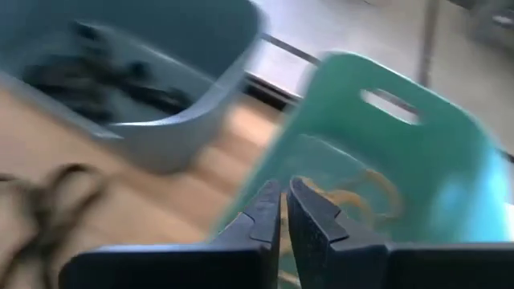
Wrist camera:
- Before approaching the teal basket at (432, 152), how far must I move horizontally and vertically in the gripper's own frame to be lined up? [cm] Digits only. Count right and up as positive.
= [+17.1, -4.9]
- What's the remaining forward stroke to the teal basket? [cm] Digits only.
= 16.0
